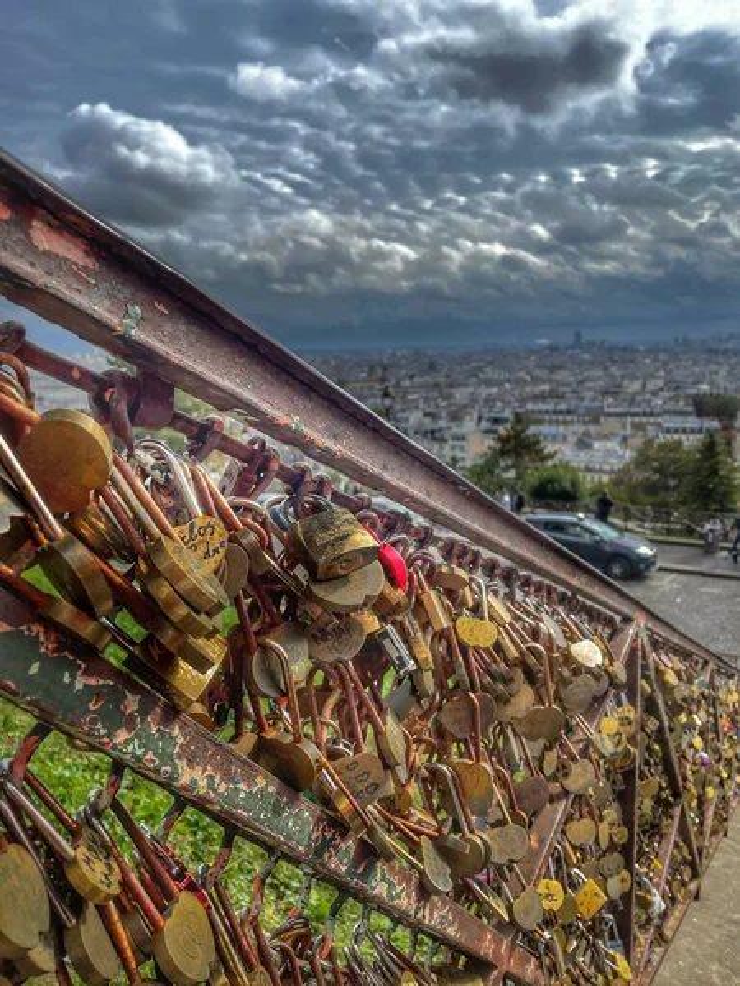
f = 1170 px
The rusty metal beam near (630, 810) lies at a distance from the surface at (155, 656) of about 1.87 m.
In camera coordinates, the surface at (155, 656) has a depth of 1.92 m.
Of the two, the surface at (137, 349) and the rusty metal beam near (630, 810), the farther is the rusty metal beam near (630, 810).
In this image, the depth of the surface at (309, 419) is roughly 2.16 m.
